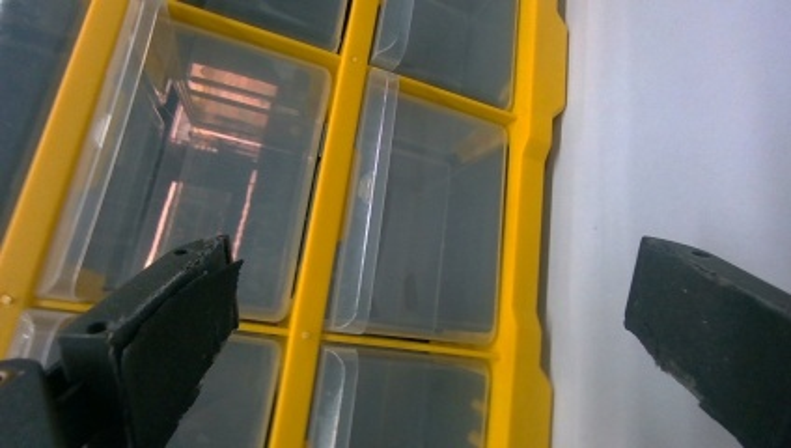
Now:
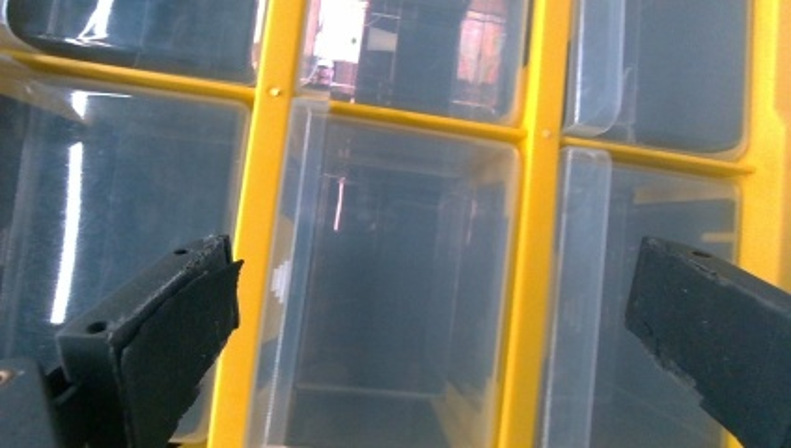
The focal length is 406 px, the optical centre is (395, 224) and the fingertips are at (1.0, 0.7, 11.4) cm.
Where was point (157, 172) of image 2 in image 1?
out of view
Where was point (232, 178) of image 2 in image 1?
out of view
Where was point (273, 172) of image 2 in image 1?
out of view
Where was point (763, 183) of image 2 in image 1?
[503, 372]
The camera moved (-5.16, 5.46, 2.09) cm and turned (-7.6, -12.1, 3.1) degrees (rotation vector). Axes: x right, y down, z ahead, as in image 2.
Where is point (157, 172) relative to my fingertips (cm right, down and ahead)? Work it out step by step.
Same point in image 1: out of view, so can't triangulate
Depth ~ 13.8 cm
Right of the camera = (x - centre x) * depth / focal length = (157 - 395) * 13.8 / 406 = -8.1 cm
Down from the camera = (y - centre y) * depth / focal length = (172 - 224) * 13.8 / 406 = -1.8 cm
Offset = (right, down, depth) - fingertips = (-8.1, -1.8, 13.8) - (1.0, 0.7, 11.4) = (-9.1, -2.5, 2.4) cm
Between the fingers? no
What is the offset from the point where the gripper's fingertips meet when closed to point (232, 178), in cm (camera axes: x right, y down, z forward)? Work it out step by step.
Same point in image 1: out of view, so can't triangulate
Depth ~ 14.0 cm
Right of the camera = (x - centre x) * depth / focal length = (232 - 395) * 14.0 / 406 = -5.6 cm
Down from the camera = (y - centre y) * depth / focal length = (178 - 224) * 14.0 / 406 = -1.6 cm
Offset = (right, down, depth) - fingertips = (-5.6, -1.6, 14.0) - (1.0, 0.7, 11.4) = (-6.6, -2.3, 2.6) cm
Between the fingers? no
